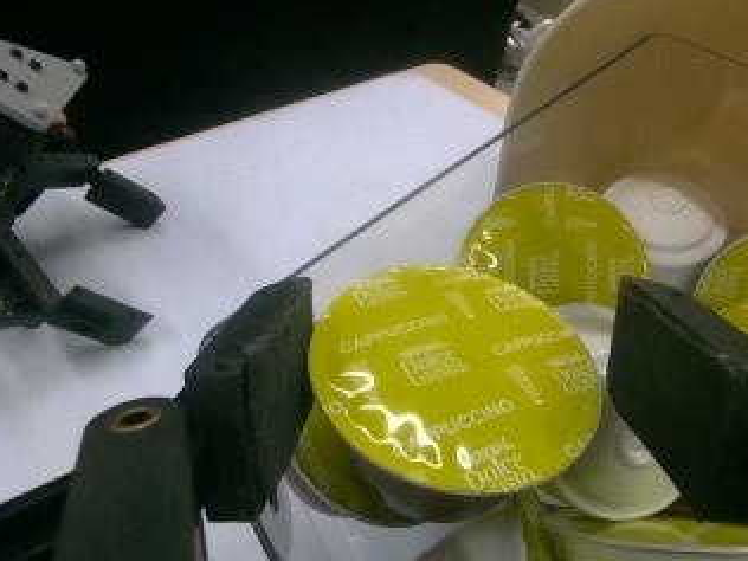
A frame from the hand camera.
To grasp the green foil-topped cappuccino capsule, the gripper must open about 4.8 cm.
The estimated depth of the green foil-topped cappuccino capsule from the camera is 8.4 cm.
